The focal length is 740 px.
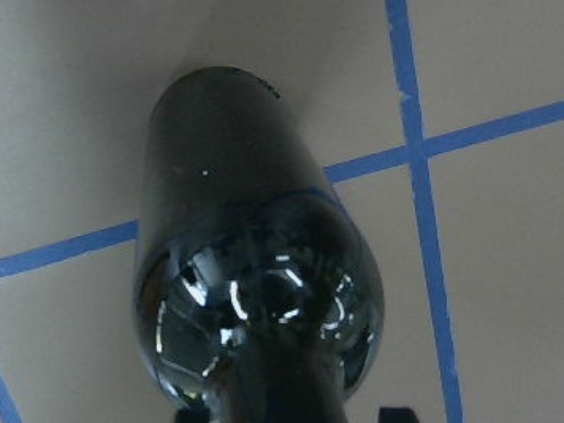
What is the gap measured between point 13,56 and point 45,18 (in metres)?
0.022

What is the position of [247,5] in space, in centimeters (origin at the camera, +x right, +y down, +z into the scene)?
(-1.5, -8.9, 31.8)

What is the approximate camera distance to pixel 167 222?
207 mm

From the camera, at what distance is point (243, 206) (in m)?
0.196

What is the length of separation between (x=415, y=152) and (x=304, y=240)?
191 millimetres

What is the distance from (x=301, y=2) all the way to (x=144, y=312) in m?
0.179

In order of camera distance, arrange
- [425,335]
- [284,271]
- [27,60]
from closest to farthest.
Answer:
[284,271] < [27,60] < [425,335]

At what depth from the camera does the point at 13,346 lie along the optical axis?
1.229 feet

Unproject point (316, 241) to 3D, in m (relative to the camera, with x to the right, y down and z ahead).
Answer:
(0.009, 0.008, 0.189)

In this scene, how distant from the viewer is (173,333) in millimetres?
188

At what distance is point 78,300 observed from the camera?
36.9 cm

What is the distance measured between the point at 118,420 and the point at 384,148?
20.8cm

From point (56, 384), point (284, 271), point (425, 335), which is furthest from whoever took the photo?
point (425, 335)

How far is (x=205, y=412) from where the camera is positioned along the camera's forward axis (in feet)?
0.464

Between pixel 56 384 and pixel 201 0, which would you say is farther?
pixel 56 384

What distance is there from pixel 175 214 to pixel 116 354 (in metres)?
0.202

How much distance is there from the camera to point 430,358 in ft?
1.397

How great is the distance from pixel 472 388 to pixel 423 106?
0.593 ft

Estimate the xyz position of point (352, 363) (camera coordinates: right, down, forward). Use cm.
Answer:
(1.7, 3.8, 18.6)

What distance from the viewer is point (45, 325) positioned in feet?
1.223

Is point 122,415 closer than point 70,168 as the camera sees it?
No

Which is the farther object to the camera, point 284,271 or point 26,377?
point 26,377

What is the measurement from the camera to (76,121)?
32.8cm
